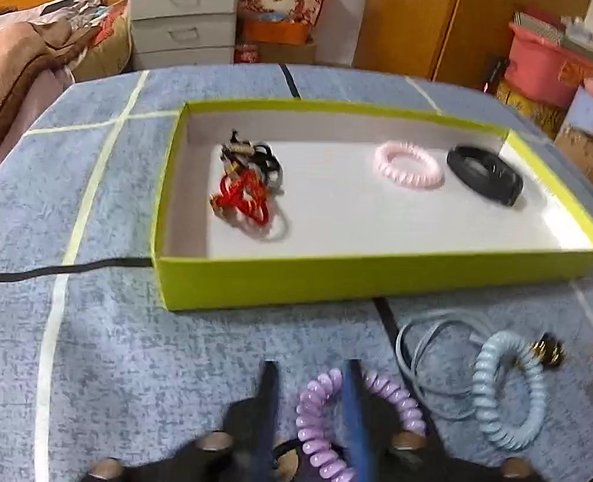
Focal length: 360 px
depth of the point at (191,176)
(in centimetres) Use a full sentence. The distance between the lens and the point at (191,176) is 21.8 cm.
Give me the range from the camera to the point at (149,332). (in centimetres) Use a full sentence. Relative to the camera, the point at (149,332) sits at a depth of 14.2 cm.
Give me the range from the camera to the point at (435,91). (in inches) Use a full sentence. Along the camera's viewing axis, the point at (435,91) is 15.7 in out.
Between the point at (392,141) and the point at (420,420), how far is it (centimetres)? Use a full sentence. Between the point at (420,420) and the point at (392,141), the distance is 21.6 cm.
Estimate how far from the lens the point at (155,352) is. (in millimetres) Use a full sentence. Seen from the camera, the point at (155,352) lies at a depth of 136 mm.
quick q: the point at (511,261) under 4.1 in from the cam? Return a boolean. false
